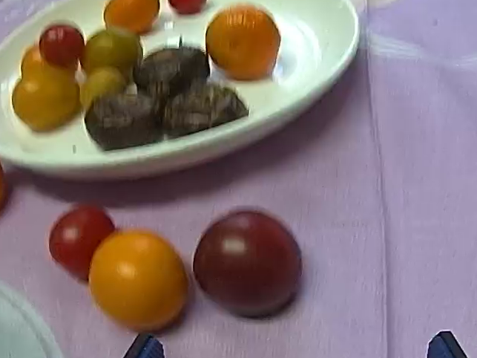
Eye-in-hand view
Prompt: When passing the red tomato at pixel x=81, y=240 over to the dark red fruit at pixel x=248, y=262, does the object travel leftward in the photo?
Response: no

Prompt: If you widened the canvas to add room next to the dark red fruit at pixel x=248, y=262 on the side away from the red tomato at pixel x=81, y=240, which edge would you extend, left or right?
Response: right

